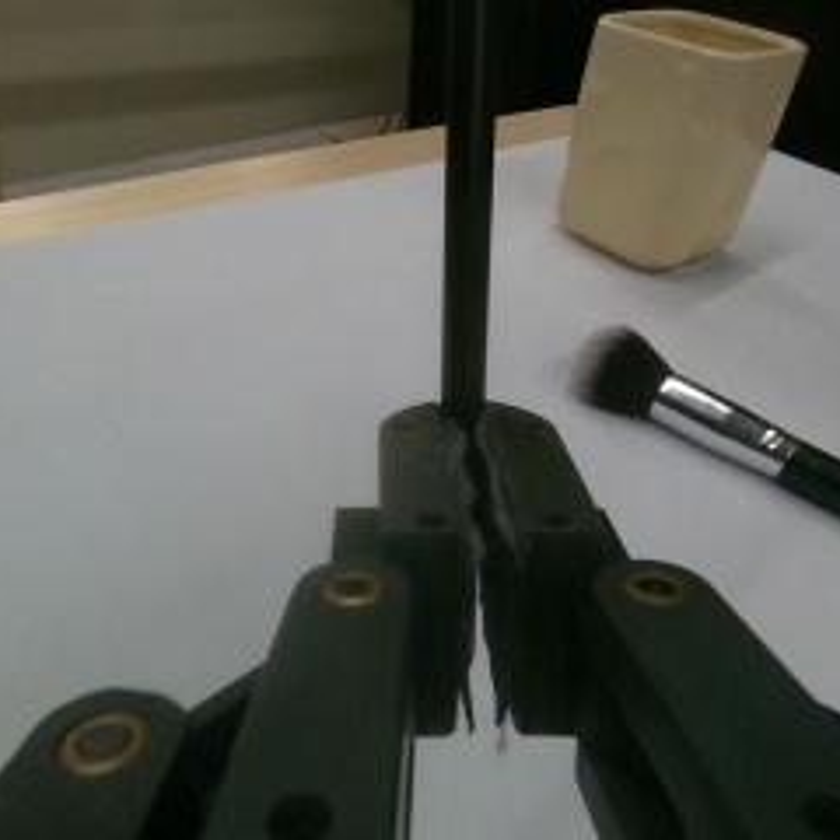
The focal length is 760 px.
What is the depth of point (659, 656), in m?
0.062
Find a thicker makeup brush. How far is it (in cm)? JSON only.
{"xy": [628, 383], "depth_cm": 29.1}
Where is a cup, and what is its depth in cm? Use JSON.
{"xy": [691, 75], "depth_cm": 33.5}
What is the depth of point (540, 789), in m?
0.182
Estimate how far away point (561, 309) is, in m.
0.360
